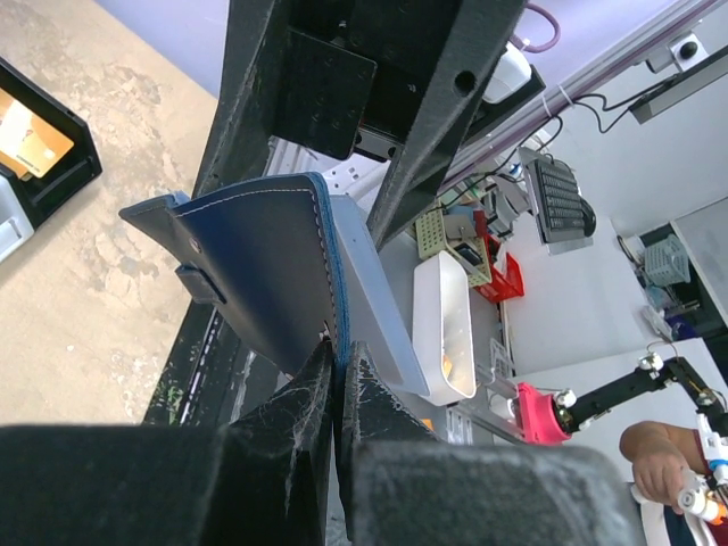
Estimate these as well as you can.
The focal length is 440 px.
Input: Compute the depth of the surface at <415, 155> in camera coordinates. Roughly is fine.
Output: ~16 centimetres
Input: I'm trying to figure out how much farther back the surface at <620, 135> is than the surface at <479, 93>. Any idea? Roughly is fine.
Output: ~236 centimetres
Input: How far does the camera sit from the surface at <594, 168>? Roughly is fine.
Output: ~272 centimetres
